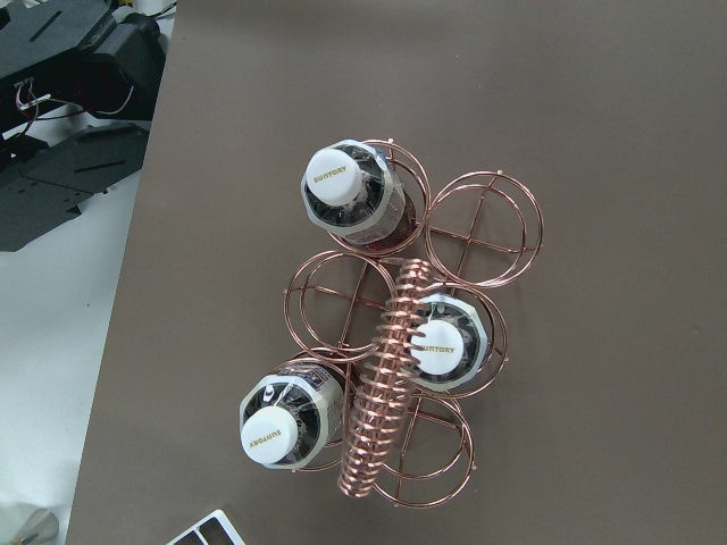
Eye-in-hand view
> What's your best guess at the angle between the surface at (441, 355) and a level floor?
Approx. 5°
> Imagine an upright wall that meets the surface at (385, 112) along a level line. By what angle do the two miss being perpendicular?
Approx. 0°
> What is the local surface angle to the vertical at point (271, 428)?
Approx. 81°
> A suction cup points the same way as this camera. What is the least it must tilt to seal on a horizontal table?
Approx. 5°
